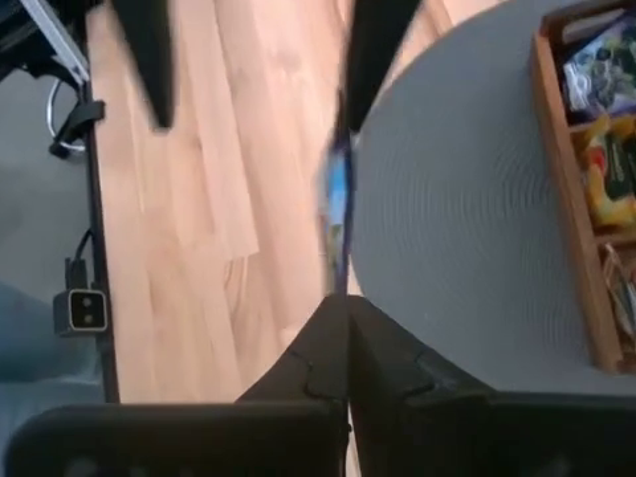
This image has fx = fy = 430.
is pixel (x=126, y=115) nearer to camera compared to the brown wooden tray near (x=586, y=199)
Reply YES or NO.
NO

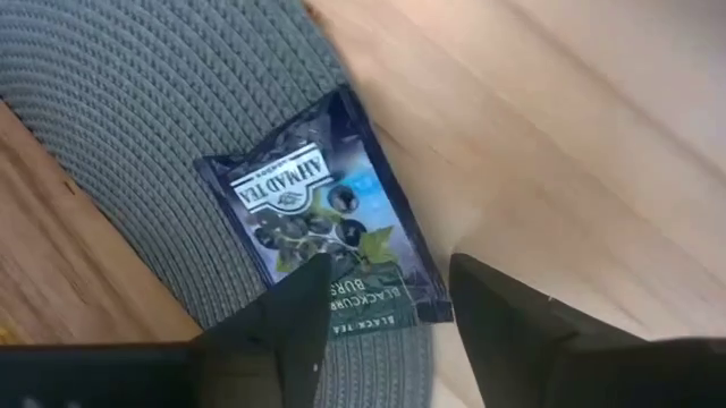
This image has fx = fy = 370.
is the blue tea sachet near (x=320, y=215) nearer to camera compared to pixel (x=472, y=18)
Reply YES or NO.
NO

